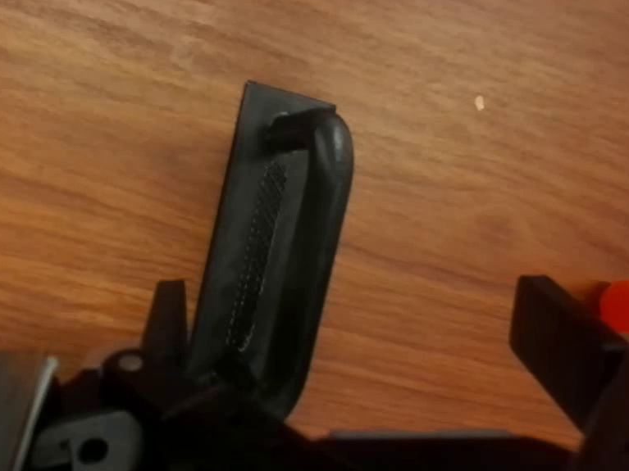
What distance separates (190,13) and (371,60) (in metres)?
0.068

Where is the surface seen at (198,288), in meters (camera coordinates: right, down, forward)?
(-0.041, 0.019, 0.210)

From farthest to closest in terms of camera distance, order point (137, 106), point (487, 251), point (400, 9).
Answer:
point (487, 251) → point (400, 9) → point (137, 106)

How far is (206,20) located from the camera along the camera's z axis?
7.95 inches

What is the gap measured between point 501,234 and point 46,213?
175 millimetres

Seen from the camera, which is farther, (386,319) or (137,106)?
(386,319)

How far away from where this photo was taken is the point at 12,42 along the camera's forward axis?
18.0cm

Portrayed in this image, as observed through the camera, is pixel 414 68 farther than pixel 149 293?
Yes

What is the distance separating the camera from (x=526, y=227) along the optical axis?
25.8 centimetres

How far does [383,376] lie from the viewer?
0.242 m

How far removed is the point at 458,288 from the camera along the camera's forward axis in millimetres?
249

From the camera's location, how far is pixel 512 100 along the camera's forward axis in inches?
9.81

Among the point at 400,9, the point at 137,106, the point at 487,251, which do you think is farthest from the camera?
the point at 487,251

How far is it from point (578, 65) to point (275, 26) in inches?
5.07

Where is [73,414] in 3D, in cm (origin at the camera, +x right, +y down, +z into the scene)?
(-4.3, 3.2, 10.4)

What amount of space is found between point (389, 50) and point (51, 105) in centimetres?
12.3

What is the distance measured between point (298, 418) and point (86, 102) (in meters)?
0.138

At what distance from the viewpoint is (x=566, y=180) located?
0.862 feet

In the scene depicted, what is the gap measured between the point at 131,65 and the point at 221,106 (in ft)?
0.109

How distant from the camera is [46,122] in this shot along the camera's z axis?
18.6cm

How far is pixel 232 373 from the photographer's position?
0.204 metres

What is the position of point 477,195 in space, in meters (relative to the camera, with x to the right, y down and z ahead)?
(0.064, -0.016, 0.248)
